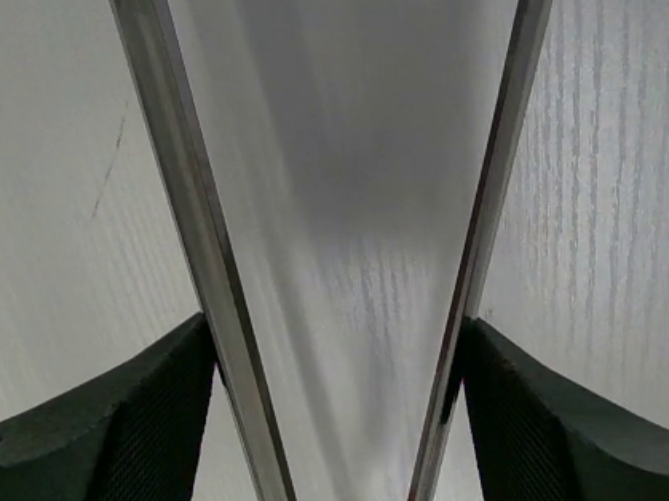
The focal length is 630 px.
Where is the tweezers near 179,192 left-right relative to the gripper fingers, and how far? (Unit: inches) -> Left 1.7 in.
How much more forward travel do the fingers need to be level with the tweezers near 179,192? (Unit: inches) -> 1.5 in.
